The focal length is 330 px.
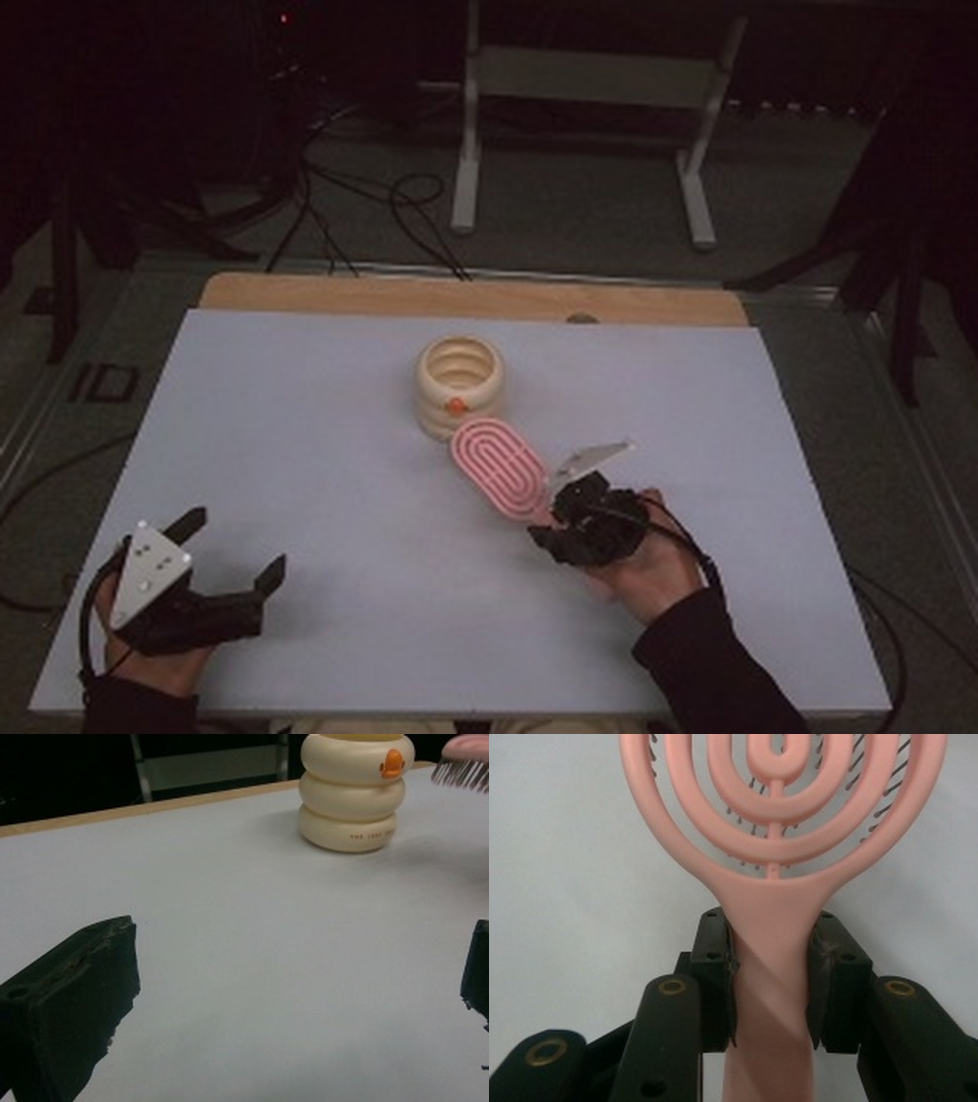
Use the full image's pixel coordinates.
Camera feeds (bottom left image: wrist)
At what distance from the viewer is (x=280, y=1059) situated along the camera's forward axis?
162 mm

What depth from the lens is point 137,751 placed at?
1523 mm

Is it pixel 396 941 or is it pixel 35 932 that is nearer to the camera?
pixel 396 941

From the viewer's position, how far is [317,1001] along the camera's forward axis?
7.39 inches

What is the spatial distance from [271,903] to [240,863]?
2.79 inches

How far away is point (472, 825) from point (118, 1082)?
1.412 ft

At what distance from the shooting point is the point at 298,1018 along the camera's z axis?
0.18 m

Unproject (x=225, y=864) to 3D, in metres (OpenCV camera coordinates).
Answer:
(-0.017, -0.050, 0.314)

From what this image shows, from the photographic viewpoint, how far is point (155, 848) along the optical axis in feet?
1.14

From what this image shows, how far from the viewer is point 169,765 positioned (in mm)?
1637

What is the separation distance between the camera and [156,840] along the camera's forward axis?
36.0 cm

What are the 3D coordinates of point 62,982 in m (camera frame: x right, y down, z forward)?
(-0.034, 0.012, 0.064)

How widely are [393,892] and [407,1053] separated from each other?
5.82 inches

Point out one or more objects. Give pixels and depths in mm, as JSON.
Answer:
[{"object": "cream pot", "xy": [351, 791], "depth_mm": 285}]

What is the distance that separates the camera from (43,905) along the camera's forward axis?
0.28m

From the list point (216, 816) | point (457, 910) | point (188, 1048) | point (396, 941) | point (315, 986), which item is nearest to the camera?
point (188, 1048)

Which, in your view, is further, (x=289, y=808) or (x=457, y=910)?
(x=289, y=808)

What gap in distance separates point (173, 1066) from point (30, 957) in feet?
0.44
